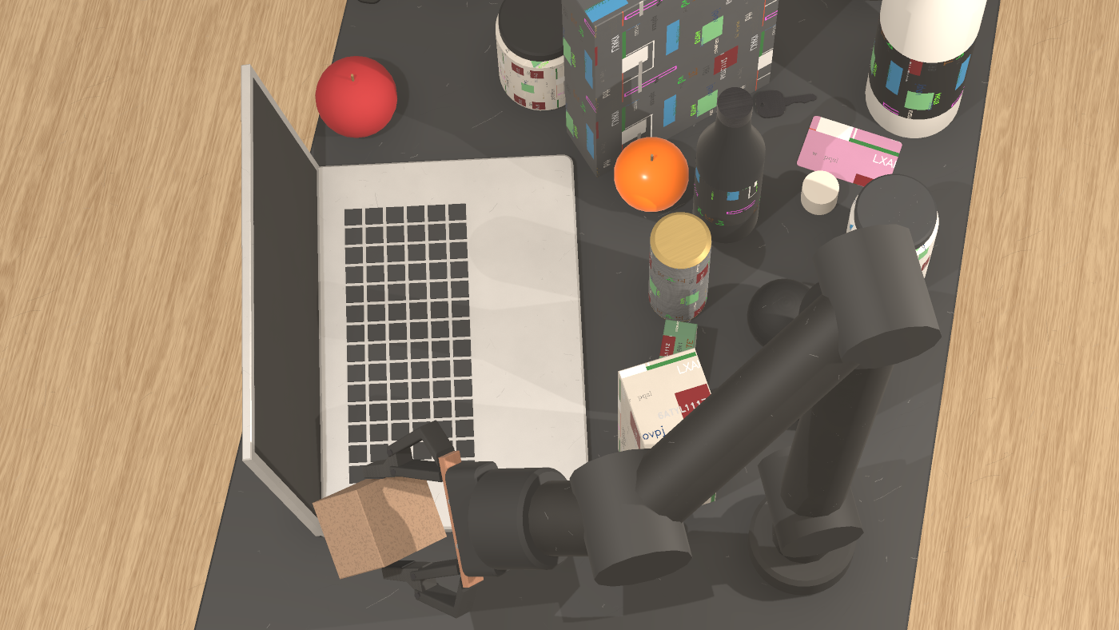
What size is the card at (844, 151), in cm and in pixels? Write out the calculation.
Real size ≈ 8.6 cm
Edges: (805, 139), (894, 168)
Size in pixels = √((894 - 805)² + (168 - 139)²) = 94 px
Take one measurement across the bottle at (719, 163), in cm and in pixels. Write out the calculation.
Real size ≈ 5.8 cm
Edges: (696, 161), (762, 168)
Size in pixels = √((762 - 696)² + (168 - 161)²) = 66 px
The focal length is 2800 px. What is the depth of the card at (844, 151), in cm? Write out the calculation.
Distance from the camera = focal length · real size / size in pixels = 2800 · 8.6 / 94 = 256.2 cm
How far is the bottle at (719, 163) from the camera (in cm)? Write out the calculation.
Distance from the camera = focal length · real size / size in pixels = 2800 · 5.8 / 66 = 246.1 cm
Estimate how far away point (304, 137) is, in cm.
346.1
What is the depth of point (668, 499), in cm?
194.2
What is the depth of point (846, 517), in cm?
228.7
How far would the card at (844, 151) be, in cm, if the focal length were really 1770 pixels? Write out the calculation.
Distance from the camera = focal length · real size / size in pixels = 1770 · 8.6 / 94 = 161.9 cm
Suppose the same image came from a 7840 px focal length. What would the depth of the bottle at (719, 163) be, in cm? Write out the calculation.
Distance from the camera = focal length · real size / size in pixels = 7840 · 5.8 / 66 = 689.0 cm
